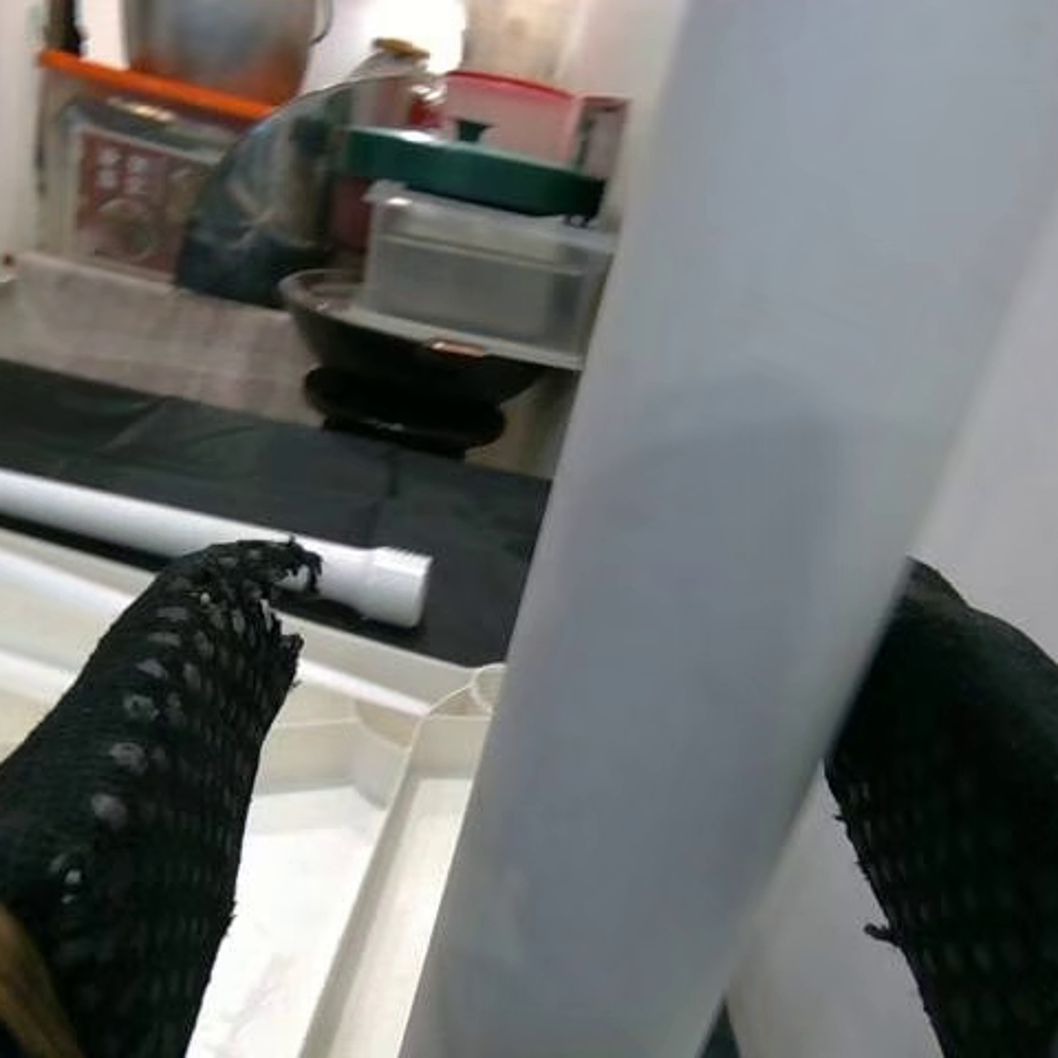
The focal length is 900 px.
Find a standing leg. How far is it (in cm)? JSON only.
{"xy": [737, 510], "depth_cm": 6.5}
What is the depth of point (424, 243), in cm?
90.2
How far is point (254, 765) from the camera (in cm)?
8.5
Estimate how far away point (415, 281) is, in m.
0.92
